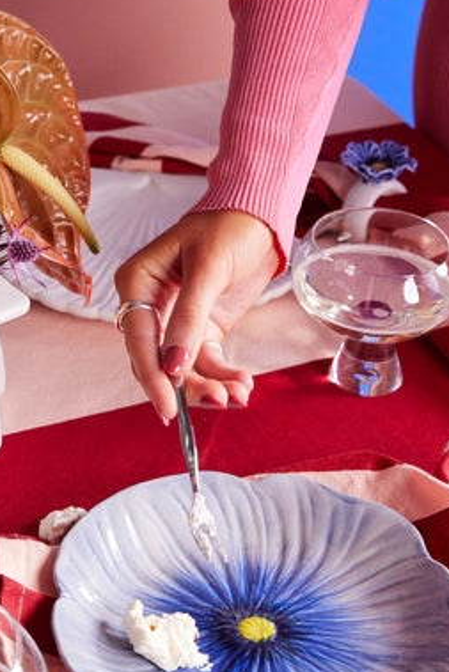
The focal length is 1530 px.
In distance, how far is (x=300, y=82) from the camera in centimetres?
115

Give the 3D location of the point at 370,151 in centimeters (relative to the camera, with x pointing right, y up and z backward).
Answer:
(13, 16, -134)

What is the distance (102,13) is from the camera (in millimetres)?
2761

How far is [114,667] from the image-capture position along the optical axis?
871 millimetres

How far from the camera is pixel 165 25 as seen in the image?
9.33 ft

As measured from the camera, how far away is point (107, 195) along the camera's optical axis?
4.31ft

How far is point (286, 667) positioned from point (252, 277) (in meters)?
0.33

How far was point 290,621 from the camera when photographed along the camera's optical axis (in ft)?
3.05

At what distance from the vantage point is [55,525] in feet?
3.15

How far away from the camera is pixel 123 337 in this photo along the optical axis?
118 cm

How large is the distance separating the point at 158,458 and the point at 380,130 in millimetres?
572

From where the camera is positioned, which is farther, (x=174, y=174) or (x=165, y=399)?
(x=174, y=174)

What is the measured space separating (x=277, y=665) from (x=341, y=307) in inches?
12.6

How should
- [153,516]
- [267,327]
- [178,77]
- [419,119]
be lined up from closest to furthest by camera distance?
[153,516], [267,327], [419,119], [178,77]

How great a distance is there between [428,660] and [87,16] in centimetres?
204

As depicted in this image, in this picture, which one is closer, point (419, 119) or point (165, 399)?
point (165, 399)

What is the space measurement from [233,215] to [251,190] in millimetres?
24

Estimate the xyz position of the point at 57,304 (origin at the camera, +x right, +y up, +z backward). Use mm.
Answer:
(-130, 25, -1190)

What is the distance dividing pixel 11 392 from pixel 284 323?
230 millimetres

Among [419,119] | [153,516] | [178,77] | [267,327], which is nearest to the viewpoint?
[153,516]

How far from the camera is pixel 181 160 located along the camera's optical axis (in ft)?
4.47

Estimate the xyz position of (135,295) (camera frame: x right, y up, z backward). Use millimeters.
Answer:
(-62, 28, -1064)
